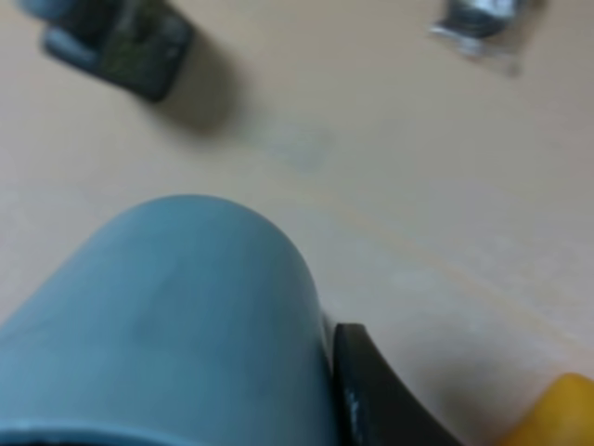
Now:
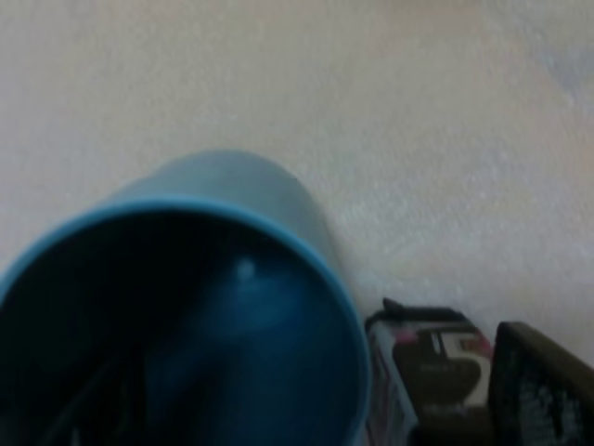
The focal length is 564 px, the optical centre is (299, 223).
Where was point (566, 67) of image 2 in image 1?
[293, 175]
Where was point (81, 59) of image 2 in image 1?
[87, 236]
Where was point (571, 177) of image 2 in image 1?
[317, 223]
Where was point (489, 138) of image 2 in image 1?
[271, 217]
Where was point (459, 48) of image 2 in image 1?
[242, 182]
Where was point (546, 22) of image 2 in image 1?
[276, 160]
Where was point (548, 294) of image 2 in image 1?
[330, 283]
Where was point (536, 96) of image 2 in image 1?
[285, 192]
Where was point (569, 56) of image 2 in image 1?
[292, 170]
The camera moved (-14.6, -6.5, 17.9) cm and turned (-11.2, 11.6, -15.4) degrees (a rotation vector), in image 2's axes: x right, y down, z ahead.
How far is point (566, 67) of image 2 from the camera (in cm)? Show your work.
Same point in image 1: (293, 175)
Lens distortion: small
With the camera's turn undone = (293, 175) rotated by (11.2, -11.6, 15.4) degrees = (205, 44)
Shift in x = 205 - 566 = -361 px
Pixels from centre = 205 - 299 = -94 px
Depth = (focal length * move right - pixels from centre * move ahead) / shift = (564 * (-14.6) - (-94) * 17.9) / (-361) = (-8234.4 - (-1682.6)) / (-361) = -6551.8 / (-361) = 18.1 cm
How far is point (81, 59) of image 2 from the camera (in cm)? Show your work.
Same point in image 1: (87, 236)
Lens distortion: small
With the camera's turn undone = (87, 236) rotated by (11.2, -11.6, 15.4) degrees = (-42, 39)
Shift in x = -42 - 81 = -123 px
Pixels from centre = -42 - 299 = -341 px
Depth = (focal length * move right - pixels from centre * move ahead) / shift = (564 * (-14.6) - (-341) * 17.9) / (-123) = (-8234.4 - (-6103.9)) / (-123) = -2130.5 / (-123) = 17.3 cm
